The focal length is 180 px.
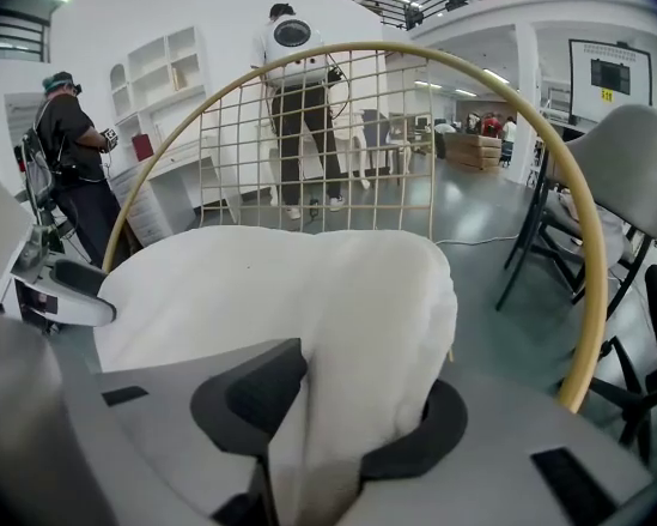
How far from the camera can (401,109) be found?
3.310 metres

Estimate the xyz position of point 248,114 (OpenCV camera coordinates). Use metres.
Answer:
(-0.758, -1.414, 1.379)

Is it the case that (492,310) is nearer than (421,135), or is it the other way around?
(492,310)

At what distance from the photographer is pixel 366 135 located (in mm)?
1612

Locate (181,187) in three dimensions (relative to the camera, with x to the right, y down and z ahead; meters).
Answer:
(-1.541, -0.796, 1.533)

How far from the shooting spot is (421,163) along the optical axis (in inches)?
102.86

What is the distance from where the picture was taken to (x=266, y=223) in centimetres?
139.3

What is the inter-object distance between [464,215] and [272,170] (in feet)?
5.346

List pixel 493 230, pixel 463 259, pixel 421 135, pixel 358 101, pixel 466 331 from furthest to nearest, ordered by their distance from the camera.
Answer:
pixel 421 135 → pixel 358 101 → pixel 493 230 → pixel 463 259 → pixel 466 331

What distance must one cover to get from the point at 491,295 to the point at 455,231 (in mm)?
532

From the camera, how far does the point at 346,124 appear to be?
137.8 cm

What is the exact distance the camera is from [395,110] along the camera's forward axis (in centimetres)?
330.5

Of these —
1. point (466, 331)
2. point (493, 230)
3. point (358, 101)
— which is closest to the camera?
point (466, 331)

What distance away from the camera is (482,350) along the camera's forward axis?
50.2 centimetres

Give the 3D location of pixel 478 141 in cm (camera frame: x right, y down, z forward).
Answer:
(221.3, -179.4, 197.3)

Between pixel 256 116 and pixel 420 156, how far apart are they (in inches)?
126.05

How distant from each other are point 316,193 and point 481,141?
2.616 metres

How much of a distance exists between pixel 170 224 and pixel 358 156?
2041 millimetres

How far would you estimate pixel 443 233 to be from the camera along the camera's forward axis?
1052 mm

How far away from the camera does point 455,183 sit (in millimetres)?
1759

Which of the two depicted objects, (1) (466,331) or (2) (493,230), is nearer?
(1) (466,331)

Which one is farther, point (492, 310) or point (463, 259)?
point (463, 259)

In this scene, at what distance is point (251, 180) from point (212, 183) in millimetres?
437
